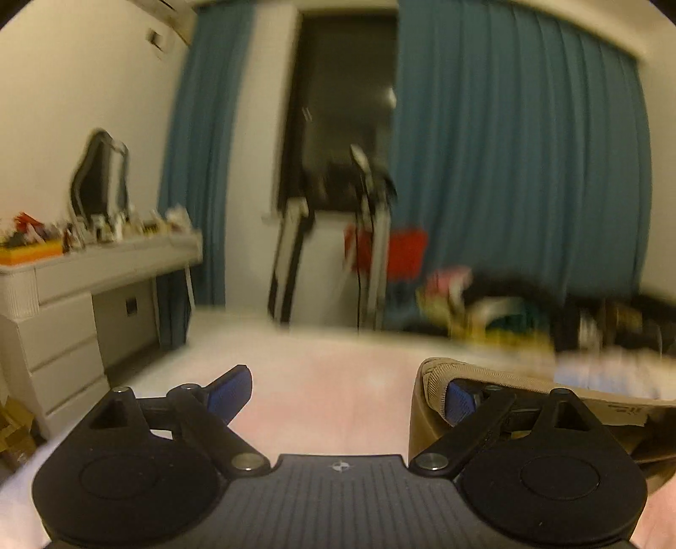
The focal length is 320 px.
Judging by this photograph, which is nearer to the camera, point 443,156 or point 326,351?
point 326,351

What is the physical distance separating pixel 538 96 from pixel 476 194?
0.761 m

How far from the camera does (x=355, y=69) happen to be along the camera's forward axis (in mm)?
1628

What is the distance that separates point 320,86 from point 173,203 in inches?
46.55

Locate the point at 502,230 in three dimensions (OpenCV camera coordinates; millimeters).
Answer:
(856, -325, 1525)

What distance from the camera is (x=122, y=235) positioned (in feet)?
4.406

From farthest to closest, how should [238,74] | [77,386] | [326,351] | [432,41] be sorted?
[238,74], [432,41], [77,386], [326,351]

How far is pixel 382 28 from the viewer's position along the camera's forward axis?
59.21 inches

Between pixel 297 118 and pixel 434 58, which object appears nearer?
pixel 434 58

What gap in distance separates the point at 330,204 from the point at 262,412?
1568 millimetres

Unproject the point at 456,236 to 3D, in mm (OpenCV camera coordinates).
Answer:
(603, -292, 1590)

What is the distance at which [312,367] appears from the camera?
55.1cm

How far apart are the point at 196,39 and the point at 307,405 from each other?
7.478 ft

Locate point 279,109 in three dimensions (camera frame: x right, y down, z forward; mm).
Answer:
(-374, -1093, 1654)

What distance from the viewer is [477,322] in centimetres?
120.9

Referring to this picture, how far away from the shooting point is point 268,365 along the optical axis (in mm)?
546

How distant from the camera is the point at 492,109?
134.8 centimetres

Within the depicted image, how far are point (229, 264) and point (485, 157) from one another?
1.633m

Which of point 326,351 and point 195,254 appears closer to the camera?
point 326,351

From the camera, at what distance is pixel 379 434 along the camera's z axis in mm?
410

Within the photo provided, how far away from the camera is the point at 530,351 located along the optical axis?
1100 millimetres

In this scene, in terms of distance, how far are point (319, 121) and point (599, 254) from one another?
6.264 feet

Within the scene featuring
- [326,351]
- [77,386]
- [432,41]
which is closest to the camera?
[326,351]
